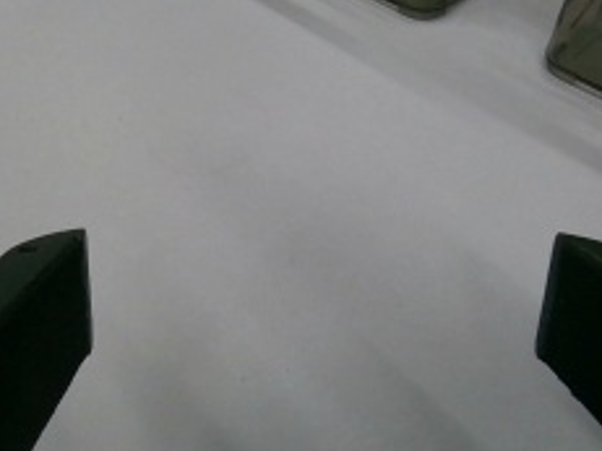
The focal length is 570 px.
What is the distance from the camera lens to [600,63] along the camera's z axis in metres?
0.18

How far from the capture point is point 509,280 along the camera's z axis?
0.473 ft

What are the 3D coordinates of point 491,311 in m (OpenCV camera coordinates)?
(0.045, 0.020, 0.139)

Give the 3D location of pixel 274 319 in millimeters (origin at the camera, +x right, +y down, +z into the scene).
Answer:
(-7, 23, 139)

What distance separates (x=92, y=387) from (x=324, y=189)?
0.08m

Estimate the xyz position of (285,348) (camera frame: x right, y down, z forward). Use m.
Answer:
(-0.004, 0.029, 0.134)

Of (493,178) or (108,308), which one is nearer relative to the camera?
(108,308)

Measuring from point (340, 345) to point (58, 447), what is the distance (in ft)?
0.22

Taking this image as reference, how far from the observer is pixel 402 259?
0.488 ft

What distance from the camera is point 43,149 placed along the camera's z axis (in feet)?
0.57

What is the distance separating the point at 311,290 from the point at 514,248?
54 mm

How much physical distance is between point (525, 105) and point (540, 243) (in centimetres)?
5.4

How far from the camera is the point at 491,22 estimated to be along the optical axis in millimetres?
211

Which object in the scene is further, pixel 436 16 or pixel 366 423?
pixel 436 16

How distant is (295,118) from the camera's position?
18.1cm

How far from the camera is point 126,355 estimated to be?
13.2 centimetres

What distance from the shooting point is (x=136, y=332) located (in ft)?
0.45

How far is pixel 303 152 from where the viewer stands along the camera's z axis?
0.565 ft

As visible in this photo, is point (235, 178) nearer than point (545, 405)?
No

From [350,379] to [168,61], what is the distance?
0.434 ft

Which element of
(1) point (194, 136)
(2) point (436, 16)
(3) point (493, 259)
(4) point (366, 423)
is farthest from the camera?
(2) point (436, 16)

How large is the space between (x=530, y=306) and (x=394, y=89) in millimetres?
84

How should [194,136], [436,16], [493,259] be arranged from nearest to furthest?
[493,259] < [194,136] < [436,16]
